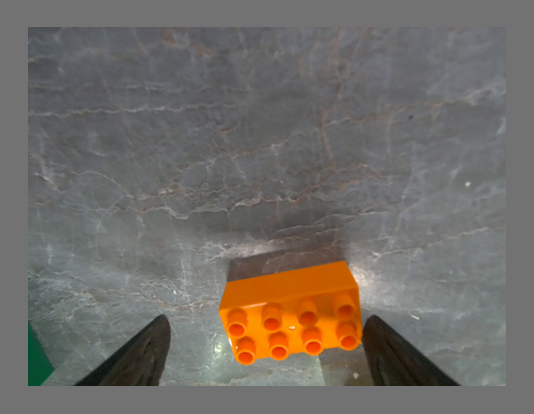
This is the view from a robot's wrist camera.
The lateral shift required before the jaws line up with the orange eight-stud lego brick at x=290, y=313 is 0.010 m to the right.
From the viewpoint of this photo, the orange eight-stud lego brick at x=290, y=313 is 0.089 m away.
